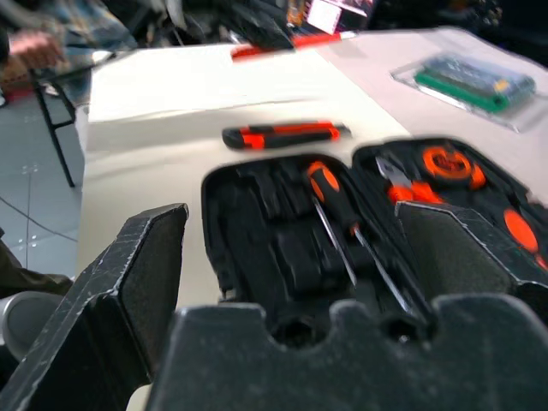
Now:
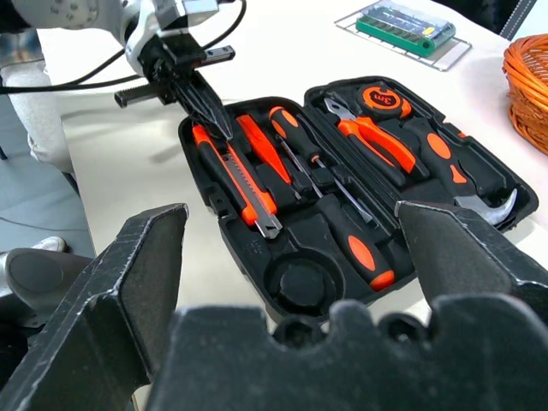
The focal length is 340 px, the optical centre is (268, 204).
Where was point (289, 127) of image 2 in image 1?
[329, 189]
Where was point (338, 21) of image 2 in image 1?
[394, 73]
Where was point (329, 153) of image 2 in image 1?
[372, 226]
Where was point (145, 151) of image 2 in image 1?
[163, 203]
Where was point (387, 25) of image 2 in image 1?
[451, 79]
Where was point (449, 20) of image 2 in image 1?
[527, 74]
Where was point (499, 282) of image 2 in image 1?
on the gripper
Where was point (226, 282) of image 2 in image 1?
hidden
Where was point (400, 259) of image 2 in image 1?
hidden
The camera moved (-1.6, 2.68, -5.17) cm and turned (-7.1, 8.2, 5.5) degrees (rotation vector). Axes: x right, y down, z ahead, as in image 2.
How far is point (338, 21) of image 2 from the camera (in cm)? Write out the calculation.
In image 1: (394, 73)
Lens distortion: small
Corrected for the turn = (394, 73) rotated by (7.1, -8.2, -5.5) degrees = (332, 19)
Parallax in x = 332 - 338 = -6 px, too small to triangulate
Depth by eye ~ 61.5 cm
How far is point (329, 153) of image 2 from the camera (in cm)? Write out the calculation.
In image 1: (372, 226)
Lens distortion: small
Corrected for the turn = (372, 226) rotated by (7.1, -8.2, -5.5) degrees = (320, 176)
Parallax in y = 176 - 153 = 23 px
Pixels from centre = 176 - 204 = -28 px
Depth = (focal length * move down - pixels from centre * move ahead) / parallax = (340 * 2.68 - (-28) * (-5.17)) / 23 = (911.2 - 144.76) / 23 = 766.44 / 23 = 33.3 cm
